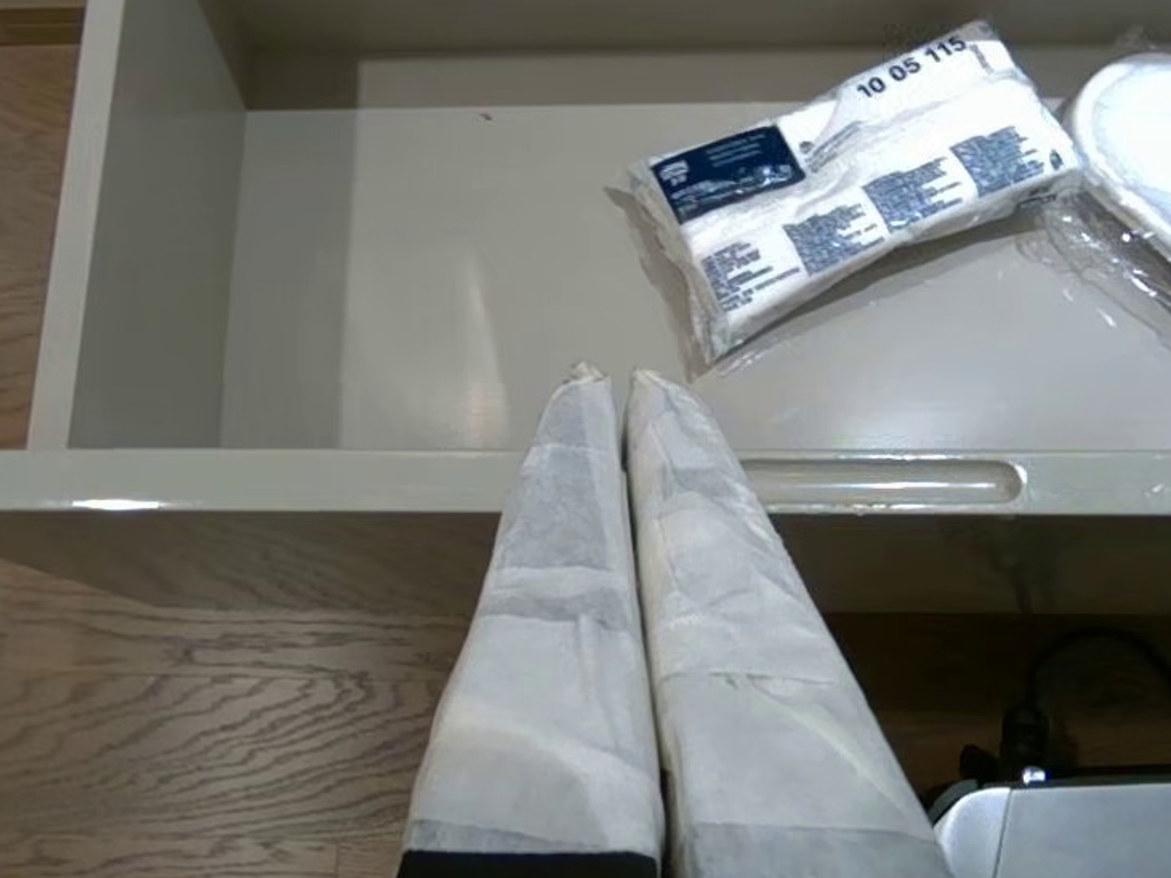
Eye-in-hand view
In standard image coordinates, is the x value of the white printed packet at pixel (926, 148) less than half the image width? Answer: no
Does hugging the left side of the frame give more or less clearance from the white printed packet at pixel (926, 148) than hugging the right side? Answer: more
